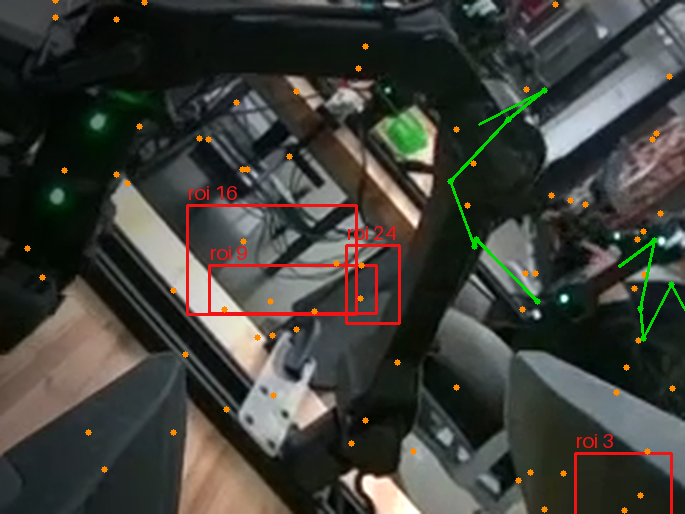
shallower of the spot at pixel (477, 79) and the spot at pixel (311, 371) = the spot at pixel (477, 79)
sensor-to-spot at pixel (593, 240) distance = 1.99 m
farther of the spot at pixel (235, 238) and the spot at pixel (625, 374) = the spot at pixel (235, 238)
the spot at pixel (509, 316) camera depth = 1.94 m
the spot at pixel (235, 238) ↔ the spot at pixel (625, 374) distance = 1.33 m
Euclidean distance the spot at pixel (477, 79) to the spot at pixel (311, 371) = 0.44 m
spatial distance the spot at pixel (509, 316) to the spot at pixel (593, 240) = 0.28 m
